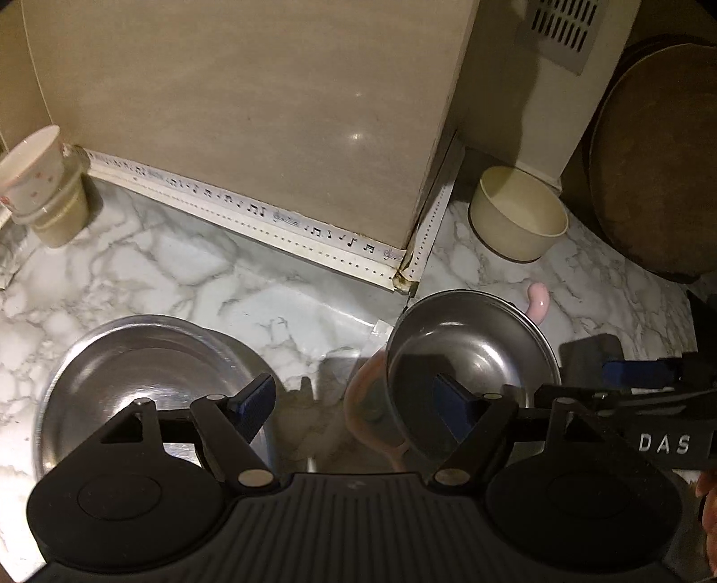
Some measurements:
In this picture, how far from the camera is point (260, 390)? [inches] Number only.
5
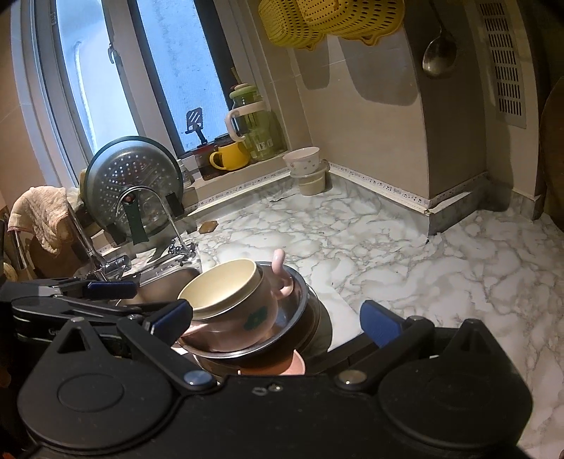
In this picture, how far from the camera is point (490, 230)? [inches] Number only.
17
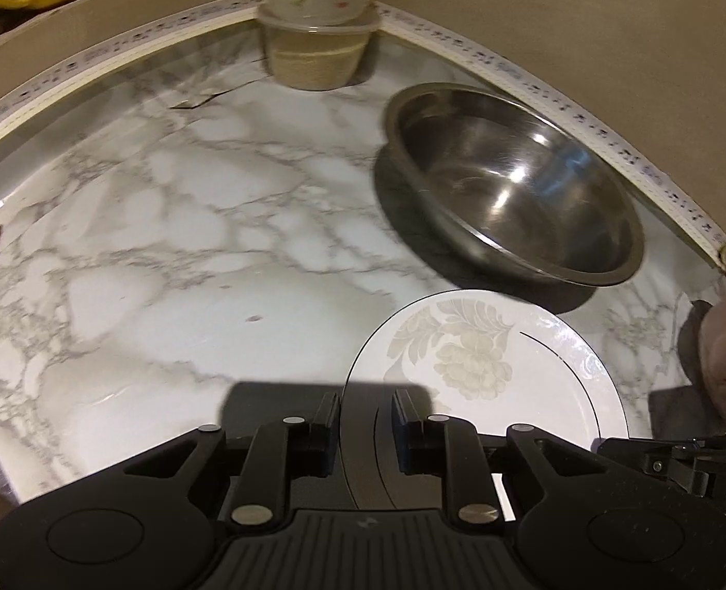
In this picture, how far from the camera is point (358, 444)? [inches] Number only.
6
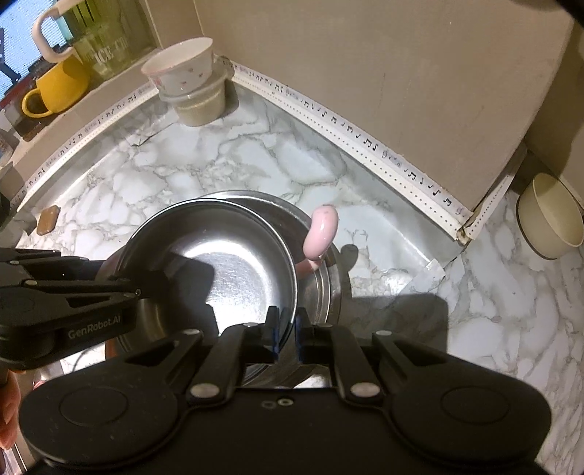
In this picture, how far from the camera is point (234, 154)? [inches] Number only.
14
